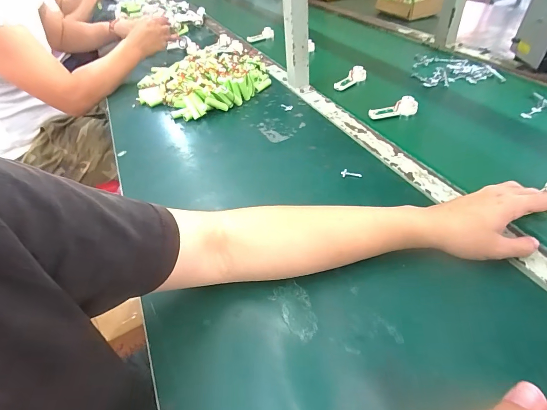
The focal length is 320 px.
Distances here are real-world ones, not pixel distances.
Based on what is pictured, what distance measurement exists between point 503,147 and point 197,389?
0.593 m

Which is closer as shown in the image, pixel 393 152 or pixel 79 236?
pixel 79 236

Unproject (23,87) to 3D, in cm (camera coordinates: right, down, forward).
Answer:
(-57.2, -27.0, 72.9)

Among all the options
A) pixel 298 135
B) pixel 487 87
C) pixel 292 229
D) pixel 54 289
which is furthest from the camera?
pixel 487 87

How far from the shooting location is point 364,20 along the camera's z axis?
3.713 ft

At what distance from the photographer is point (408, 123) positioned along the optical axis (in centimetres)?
62.8

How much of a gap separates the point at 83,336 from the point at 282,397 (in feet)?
0.585

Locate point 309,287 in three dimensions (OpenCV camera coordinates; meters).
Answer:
(0.041, 0.094, 0.363)

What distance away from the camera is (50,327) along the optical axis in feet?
0.738

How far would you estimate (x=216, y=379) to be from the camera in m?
0.307

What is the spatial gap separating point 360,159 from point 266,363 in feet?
1.124

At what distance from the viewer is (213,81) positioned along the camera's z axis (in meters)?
0.704

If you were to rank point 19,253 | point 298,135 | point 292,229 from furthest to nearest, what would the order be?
point 298,135
point 292,229
point 19,253

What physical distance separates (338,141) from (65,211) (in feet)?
1.475

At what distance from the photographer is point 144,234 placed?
0.267 metres

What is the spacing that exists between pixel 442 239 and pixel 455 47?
2.431 feet

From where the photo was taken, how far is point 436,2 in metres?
1.056

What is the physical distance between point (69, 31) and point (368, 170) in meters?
1.096

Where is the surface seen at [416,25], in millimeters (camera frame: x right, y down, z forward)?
(490, -614, 1088)

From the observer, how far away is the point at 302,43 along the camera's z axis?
668 millimetres

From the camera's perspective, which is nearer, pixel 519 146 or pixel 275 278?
pixel 275 278

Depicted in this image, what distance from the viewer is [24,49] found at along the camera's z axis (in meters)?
0.712

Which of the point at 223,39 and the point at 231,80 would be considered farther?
the point at 223,39
